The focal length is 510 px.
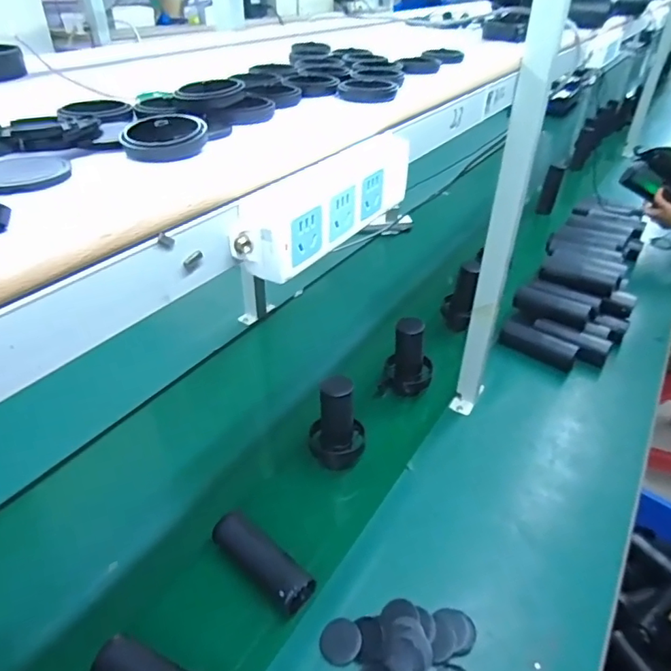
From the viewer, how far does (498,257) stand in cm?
83.2

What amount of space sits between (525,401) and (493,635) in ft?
1.55

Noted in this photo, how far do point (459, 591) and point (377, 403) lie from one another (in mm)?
436

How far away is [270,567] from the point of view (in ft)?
2.30

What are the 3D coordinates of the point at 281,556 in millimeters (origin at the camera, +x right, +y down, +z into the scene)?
(-74, 303, 704)

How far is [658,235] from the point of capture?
5.109 ft

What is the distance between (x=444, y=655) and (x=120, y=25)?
6.936 ft

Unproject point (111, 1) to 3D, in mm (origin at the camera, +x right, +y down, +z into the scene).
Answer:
(-811, -1210, 1863)

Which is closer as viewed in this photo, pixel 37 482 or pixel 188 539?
pixel 188 539

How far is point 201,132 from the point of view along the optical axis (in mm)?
338

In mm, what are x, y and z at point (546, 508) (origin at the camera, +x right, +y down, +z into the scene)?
(342, 281, 834)

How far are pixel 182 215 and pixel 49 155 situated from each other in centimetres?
10.8

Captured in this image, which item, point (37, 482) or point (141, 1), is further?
point (141, 1)

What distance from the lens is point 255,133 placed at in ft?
1.27

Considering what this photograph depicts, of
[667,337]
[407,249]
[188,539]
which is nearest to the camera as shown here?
[188,539]

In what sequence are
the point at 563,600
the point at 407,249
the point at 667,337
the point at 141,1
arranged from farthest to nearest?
the point at 141,1 > the point at 407,249 > the point at 667,337 > the point at 563,600

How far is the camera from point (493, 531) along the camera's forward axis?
809mm

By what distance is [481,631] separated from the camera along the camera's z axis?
2.182ft

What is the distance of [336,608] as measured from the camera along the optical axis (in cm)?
68.0

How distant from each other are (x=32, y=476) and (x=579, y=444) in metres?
1.05

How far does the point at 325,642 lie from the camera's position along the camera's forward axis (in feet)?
2.15

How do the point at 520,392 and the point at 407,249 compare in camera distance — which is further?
the point at 407,249

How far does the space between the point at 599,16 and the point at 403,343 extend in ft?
2.42
